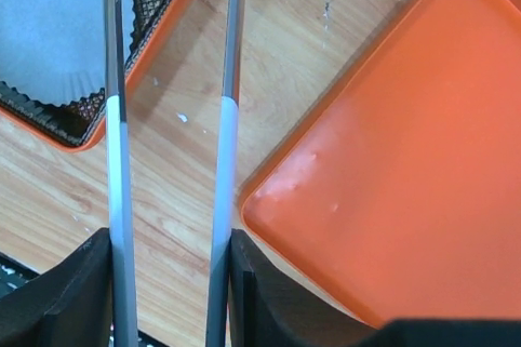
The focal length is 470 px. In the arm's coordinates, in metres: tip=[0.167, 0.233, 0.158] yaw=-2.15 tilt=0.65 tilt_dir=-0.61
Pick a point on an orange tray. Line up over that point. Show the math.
Orange tray: at (452, 196)
Spot straight below the gripper: (177, 162)
Gap right in the picture ≈ 0.178 m
Gap up in the picture ≈ -0.022 m
Picture right, in the arm's axes = (cos(yaw), sin(yaw)) = (cos(-2.15), sin(-2.15)) = (-0.547, -0.837)
Picture up, in the arm's axes = (-sin(yaw), cos(yaw)) = (0.837, -0.547)
Move = gap right × picture right + gap up × picture up = 0.178 × (-0.547, -0.837) + (-0.022) × (0.837, -0.547) = (-0.116, -0.137) m
New position = tip + move = (0.167, 0.233) + (-0.116, -0.137) = (0.051, 0.096) m
Distance to move = √((-0.116)² + (-0.137)²) = 0.180 m
Already lined up (within 0.02 m)? 0.180 ≥ 0.02, so no
